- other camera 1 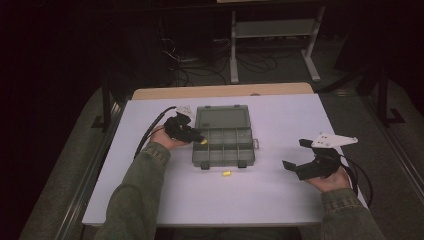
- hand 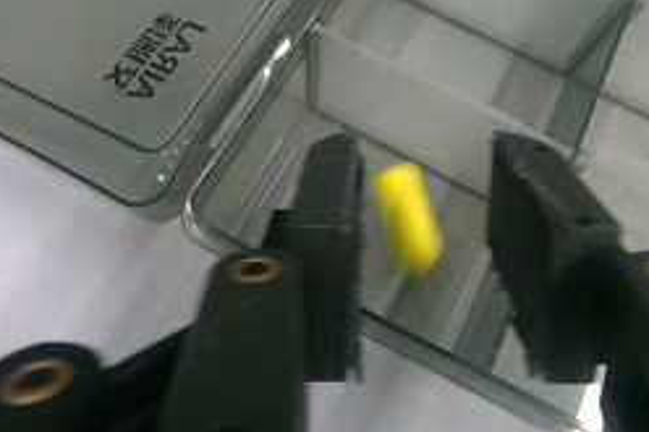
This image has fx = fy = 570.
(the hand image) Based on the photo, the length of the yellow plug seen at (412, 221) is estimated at 1.1 in.
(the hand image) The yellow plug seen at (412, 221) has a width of 0.5 in.
